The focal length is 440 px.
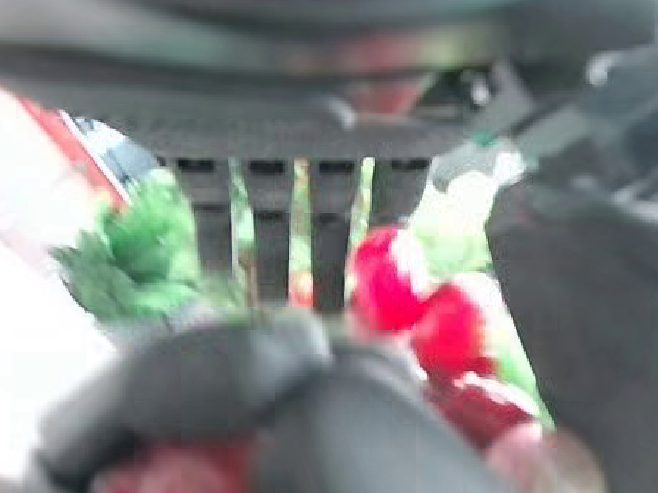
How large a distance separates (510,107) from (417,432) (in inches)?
1.81

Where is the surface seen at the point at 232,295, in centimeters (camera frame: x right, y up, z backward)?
(-4.0, -2.0, -18.5)

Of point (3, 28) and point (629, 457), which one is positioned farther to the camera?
point (629, 457)

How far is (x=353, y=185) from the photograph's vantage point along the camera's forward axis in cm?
11.7

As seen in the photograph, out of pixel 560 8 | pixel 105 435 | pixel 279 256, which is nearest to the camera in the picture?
pixel 560 8

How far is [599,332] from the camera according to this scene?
2.66 inches

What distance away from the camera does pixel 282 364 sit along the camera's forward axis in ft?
0.23

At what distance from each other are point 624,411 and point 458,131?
0.05 meters

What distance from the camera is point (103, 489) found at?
71mm

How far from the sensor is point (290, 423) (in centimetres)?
6.2

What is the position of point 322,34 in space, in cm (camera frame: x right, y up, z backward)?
(-0.1, 2.3, -5.1)

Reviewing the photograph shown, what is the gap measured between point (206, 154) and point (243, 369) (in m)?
0.04

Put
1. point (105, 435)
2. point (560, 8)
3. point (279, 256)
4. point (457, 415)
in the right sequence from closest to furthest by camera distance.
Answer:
point (560, 8)
point (105, 435)
point (457, 415)
point (279, 256)

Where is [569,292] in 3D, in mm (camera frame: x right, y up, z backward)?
(36, -7, -69)

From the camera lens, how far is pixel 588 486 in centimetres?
8.4

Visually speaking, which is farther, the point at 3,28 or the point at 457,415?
the point at 457,415

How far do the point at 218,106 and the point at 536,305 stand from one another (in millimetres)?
58

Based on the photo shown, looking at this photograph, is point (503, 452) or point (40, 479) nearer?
point (40, 479)

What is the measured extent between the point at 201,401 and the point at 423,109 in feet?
0.18

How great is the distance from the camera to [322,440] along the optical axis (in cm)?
5.8

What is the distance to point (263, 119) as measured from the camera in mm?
65

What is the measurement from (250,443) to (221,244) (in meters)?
0.09

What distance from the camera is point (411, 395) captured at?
7.1 centimetres
